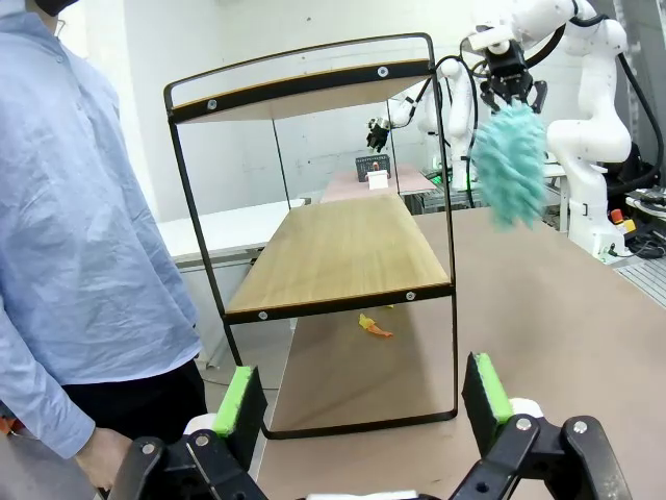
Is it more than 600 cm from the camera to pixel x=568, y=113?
No
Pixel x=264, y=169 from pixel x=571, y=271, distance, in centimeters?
Estimated: 313.3 cm.
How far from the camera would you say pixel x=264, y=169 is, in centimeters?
337.4 cm or so.
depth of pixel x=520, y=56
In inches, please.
Roughly 20.0 in from the viewpoint.
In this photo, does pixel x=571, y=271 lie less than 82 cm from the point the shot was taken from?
Yes
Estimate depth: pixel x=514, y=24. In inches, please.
It's roughly 21.3 in from the lens.
